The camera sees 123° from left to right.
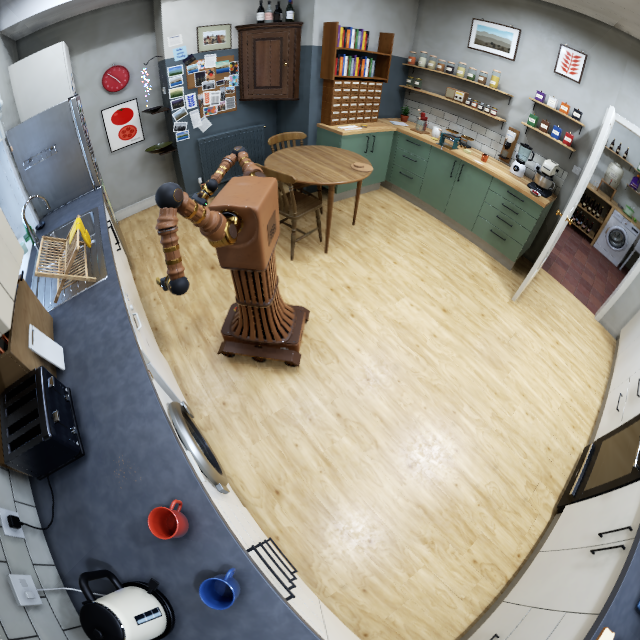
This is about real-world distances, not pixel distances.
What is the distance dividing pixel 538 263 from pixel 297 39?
3.190 m

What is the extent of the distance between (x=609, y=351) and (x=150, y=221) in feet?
18.077

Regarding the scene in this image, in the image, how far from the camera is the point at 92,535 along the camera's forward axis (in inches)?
20.05

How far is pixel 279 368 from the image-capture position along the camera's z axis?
1941 mm

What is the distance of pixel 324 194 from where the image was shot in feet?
11.406

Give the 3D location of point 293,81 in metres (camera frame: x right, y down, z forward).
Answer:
(-0.281, -2.532, 2.440)

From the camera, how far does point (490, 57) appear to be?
6.450 feet

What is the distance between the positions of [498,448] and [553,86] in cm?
341.6

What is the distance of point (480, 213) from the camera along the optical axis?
2.725 m

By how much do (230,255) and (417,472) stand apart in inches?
61.71

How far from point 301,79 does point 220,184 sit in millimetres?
1618

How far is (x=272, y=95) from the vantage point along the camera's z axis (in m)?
2.586

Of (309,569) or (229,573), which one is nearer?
(229,573)

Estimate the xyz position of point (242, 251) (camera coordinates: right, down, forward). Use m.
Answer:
(-0.345, -0.305, 1.270)

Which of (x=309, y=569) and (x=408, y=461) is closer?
(x=309, y=569)

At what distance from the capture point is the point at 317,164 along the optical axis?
233.5 cm

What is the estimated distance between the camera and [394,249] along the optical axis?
2.831 m

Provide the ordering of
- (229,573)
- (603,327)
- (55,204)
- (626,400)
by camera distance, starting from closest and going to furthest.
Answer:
1. (229,573)
2. (626,400)
3. (55,204)
4. (603,327)

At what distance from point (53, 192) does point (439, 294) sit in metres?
3.384

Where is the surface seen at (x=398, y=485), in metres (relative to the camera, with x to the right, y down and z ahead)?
(0.451, 0.950, 1.485)

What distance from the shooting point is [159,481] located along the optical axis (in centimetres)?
65.8

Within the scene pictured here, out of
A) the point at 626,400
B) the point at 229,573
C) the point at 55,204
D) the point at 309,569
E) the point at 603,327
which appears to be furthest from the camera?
the point at 603,327

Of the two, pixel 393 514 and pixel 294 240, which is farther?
pixel 294 240
